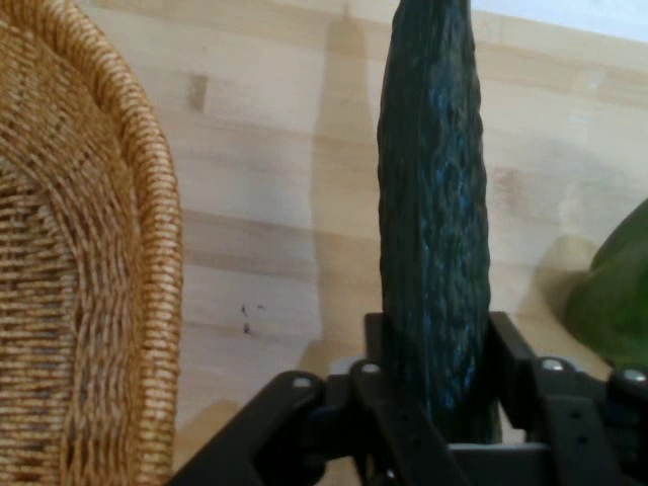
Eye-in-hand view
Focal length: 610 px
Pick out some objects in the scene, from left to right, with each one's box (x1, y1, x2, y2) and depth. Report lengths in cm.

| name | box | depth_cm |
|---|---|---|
| brown wicker basket | [0, 0, 182, 486] | 24.5 |
| green vegetable | [378, 0, 499, 442] | 16.0 |
| green vegetable | [565, 200, 648, 368] | 22.5 |

